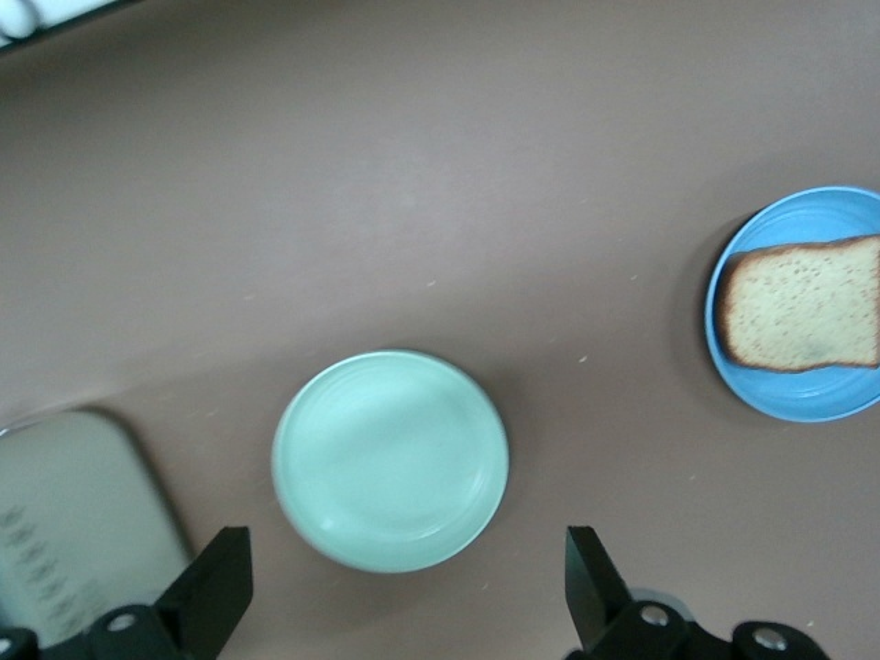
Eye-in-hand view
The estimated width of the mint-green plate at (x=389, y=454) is 202mm.
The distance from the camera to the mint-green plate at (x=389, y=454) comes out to 474mm.
